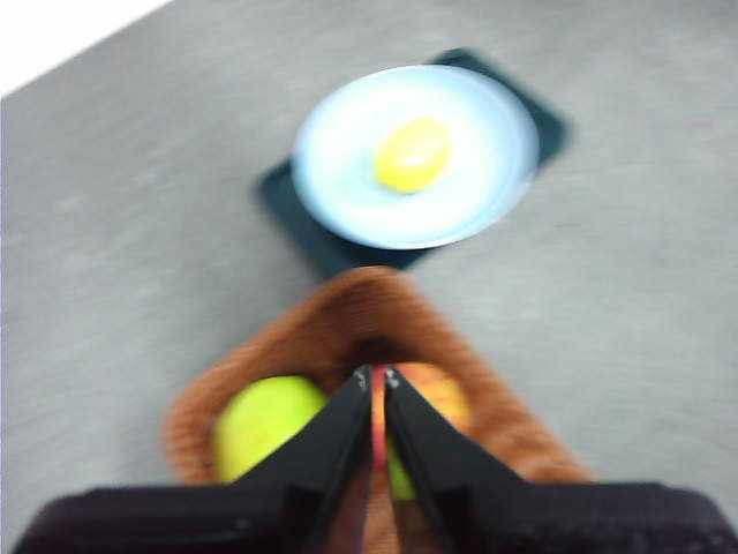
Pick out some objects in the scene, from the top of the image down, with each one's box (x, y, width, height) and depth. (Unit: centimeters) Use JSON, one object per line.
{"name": "dark teal tray", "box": [257, 48, 309, 230], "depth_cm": 46.4}
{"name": "light blue plate", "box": [293, 65, 244, 184], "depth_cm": 48.4}
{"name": "yellow lemon", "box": [374, 117, 78, 76], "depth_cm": 44.2}
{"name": "brown basket", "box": [165, 267, 427, 286], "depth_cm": 40.0}
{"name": "yellow lemon", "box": [213, 375, 113, 106], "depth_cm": 32.7}

